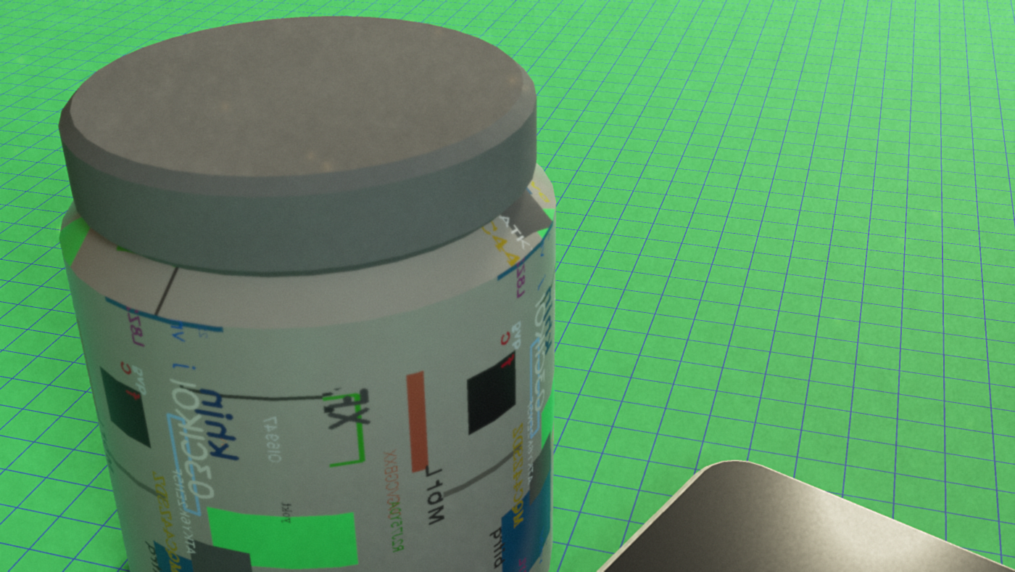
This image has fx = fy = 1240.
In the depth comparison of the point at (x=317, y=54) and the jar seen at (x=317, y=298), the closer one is the jar seen at (x=317, y=298).
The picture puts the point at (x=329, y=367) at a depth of 0.17 metres.
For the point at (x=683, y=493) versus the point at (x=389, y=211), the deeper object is the point at (x=683, y=493).
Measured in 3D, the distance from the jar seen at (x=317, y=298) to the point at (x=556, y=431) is 0.12 metres.
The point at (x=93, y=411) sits 0.28 metres from the camera.
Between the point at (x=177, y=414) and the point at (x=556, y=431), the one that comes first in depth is the point at (x=177, y=414).
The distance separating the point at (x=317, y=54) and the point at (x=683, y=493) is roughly 0.11 metres.
